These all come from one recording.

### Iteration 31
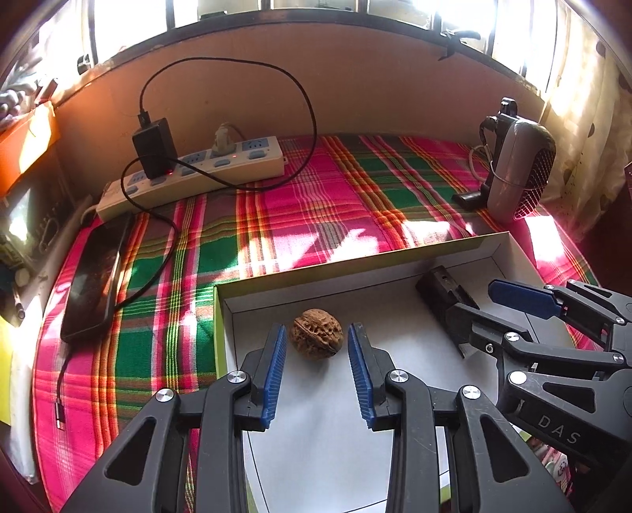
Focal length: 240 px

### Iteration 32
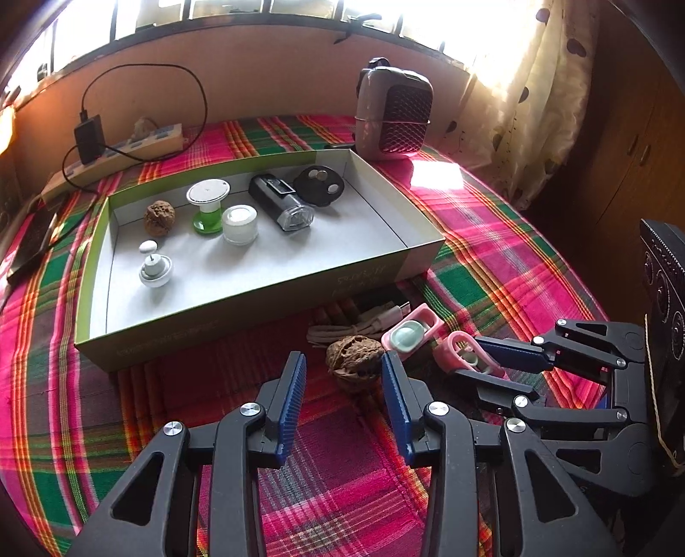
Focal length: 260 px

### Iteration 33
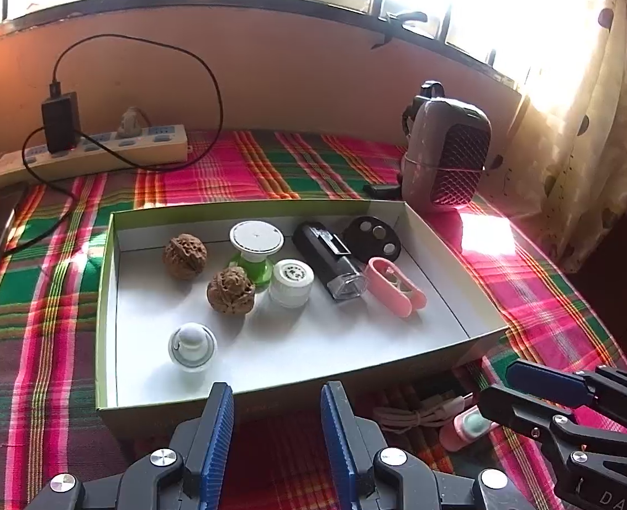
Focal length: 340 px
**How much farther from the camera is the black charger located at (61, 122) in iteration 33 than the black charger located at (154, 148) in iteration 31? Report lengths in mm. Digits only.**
78

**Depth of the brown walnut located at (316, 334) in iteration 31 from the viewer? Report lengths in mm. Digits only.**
126

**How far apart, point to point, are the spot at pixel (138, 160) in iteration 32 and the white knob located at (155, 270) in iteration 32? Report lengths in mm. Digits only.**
248

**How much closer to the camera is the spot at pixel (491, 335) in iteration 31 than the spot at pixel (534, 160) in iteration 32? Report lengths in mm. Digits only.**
449

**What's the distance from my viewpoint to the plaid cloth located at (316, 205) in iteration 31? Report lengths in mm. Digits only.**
229

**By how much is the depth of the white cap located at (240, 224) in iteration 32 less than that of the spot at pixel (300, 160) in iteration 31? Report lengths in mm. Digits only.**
126

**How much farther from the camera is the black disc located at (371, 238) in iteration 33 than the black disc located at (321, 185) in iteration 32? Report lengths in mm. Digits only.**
44

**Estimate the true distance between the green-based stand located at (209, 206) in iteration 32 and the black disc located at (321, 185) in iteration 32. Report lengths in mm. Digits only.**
98

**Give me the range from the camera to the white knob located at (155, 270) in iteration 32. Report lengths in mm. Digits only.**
136

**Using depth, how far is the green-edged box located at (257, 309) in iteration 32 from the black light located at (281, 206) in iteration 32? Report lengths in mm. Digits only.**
91

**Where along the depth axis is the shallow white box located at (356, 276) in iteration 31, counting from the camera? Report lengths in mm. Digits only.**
156

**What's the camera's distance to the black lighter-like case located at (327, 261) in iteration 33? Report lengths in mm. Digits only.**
231

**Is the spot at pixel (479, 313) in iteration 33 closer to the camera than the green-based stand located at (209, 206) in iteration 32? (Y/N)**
N

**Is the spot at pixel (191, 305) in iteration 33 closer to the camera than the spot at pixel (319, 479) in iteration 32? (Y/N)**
N

